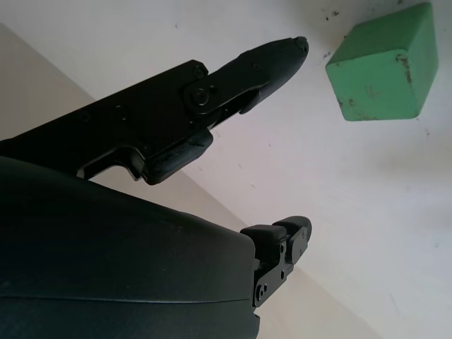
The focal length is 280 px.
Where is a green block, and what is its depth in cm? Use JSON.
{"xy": [381, 63], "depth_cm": 15.3}
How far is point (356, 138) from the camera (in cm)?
26.9
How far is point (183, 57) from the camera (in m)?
0.333
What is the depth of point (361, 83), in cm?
16.8
